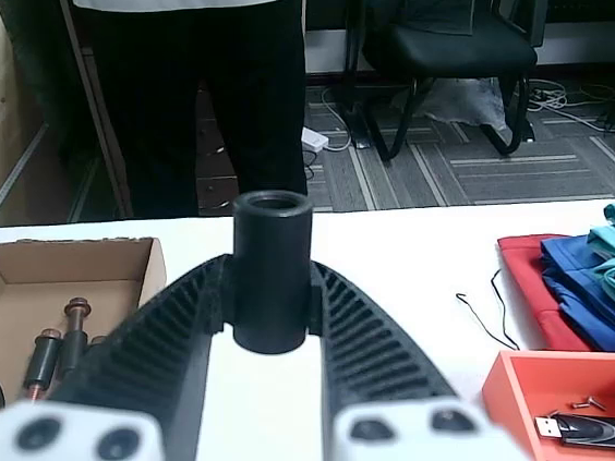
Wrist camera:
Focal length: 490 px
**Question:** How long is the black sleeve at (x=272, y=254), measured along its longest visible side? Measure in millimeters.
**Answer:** 47 millimeters.

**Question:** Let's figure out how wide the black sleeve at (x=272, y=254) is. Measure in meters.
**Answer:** 0.021 meters.

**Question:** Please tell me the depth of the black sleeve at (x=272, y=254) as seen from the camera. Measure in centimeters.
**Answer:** 13.1 centimeters.

